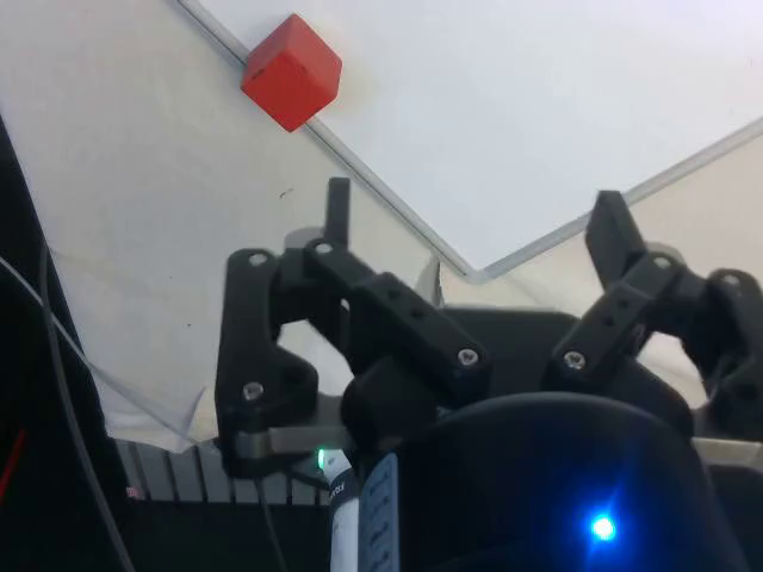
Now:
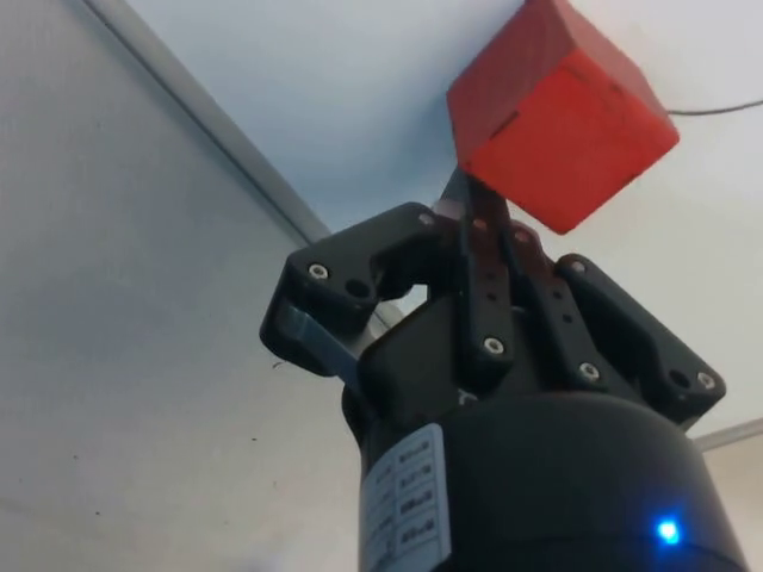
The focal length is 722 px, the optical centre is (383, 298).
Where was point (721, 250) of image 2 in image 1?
[523, 82]
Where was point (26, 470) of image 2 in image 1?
[142, 290]
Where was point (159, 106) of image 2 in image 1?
[190, 28]
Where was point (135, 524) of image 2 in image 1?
[213, 333]
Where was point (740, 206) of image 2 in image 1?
[523, 51]
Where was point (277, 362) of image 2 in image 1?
[281, 193]
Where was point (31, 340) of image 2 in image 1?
[138, 188]
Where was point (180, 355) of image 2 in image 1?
[223, 193]
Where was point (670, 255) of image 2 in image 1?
[494, 89]
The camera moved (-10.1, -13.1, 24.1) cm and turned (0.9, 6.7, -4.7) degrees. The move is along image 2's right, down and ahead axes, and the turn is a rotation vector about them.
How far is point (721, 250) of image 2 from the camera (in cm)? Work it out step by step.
Match in image 1: (523, 82)
Lens distortion: small
Corrected for the turn = (523, 82) rotated by (-0.9, -6.7, 4.7) degrees = (453, 106)
Disparity in x = 453 - 721 = -268 px
Pixels from centre = 453 - 383 = 70 px
Depth = (focal length * move right - pixels from centre * move ahead) / disparity = (722 * (-10.1) - 70 * 24.1) / (-268) = (-7292.2 - 1687) / (-268) = -8979.2 / (-268) = 33.5 cm
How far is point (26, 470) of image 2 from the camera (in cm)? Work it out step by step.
Match in image 1: (142, 290)
Lens distortion: small
Corrected for the turn = (142, 290) rotated by (-0.9, -6.7, 4.7) degrees = (45, 277)
Disparity in y = 277 - 470 = -193 px
Pixels from centre = 277 - 298 = -21 px
Depth = (focal length * move down - pixels from centre * move ahead) / disparity = (722 * (-13.1) - (-21) * 24.1) / (-193) = (-9458.2 - (-506.1)) / (-193) = -8952.1 / (-193) = 46.4 cm
